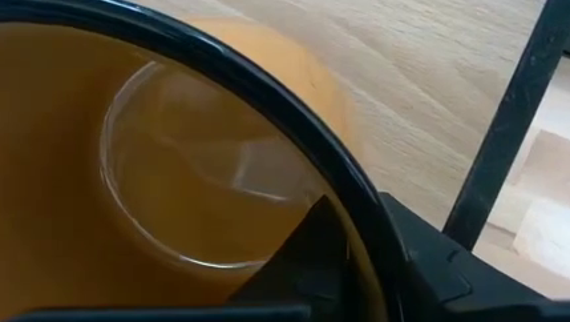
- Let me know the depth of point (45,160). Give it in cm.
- 13.8 cm
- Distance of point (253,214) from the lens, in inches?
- 5.7 in
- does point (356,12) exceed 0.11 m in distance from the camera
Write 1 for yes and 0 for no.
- 1
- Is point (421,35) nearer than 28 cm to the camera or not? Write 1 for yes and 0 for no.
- 1
